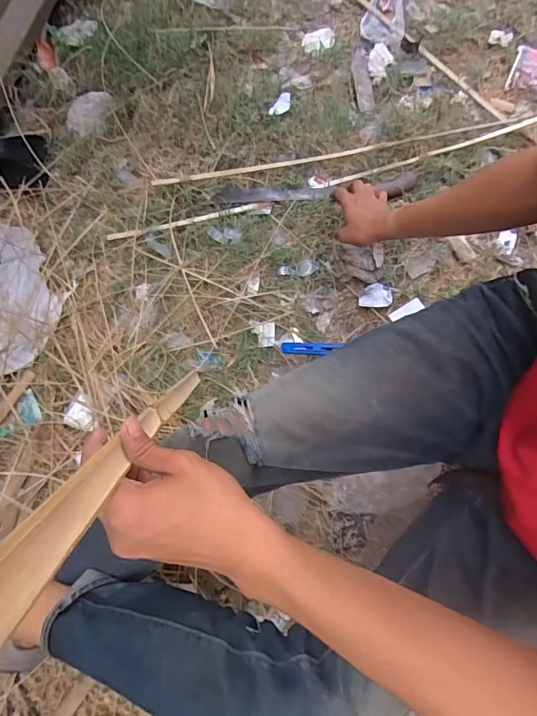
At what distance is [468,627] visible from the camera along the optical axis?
0.969ft

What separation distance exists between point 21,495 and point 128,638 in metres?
0.34

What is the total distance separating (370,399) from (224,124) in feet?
2.20

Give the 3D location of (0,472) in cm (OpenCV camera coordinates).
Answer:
(-44.7, 19.0, 73.5)

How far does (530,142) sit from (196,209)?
0.68 meters

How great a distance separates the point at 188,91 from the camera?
86.9 cm

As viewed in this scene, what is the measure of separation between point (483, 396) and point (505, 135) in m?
0.65

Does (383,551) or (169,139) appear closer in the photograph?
(383,551)

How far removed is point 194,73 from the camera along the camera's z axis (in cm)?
86.5

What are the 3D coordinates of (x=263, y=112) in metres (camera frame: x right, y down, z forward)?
(-0.011, -0.509, 0.873)

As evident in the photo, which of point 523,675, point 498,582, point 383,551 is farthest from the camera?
point 383,551

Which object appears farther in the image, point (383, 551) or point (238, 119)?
point (238, 119)

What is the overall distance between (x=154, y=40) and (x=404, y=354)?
0.84 meters

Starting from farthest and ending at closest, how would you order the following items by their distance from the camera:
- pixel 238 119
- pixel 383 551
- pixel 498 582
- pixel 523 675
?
pixel 238 119, pixel 383 551, pixel 498 582, pixel 523 675

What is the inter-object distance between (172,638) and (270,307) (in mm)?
532

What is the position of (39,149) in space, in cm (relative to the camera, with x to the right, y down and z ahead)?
(-45.9, -42.0, 85.9)

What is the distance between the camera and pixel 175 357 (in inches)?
31.44

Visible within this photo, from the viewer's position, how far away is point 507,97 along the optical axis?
35.02 inches

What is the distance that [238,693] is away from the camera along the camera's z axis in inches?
17.50

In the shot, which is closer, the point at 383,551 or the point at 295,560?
the point at 295,560

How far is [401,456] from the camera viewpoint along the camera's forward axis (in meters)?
0.52

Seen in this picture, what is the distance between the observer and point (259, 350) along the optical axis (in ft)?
2.65

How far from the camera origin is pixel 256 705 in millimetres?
432
